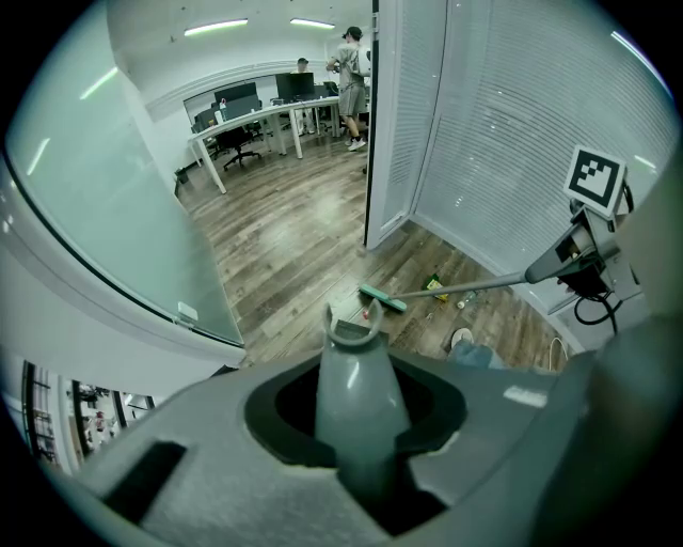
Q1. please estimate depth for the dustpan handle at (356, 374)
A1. about 7.6 cm

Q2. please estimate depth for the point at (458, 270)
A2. about 87.7 cm

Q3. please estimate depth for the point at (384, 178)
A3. about 62.3 cm

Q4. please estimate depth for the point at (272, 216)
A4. about 122.5 cm

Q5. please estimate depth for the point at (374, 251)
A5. about 97.8 cm

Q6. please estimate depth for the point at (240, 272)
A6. about 91.8 cm

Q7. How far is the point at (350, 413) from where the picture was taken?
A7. about 6.1 cm

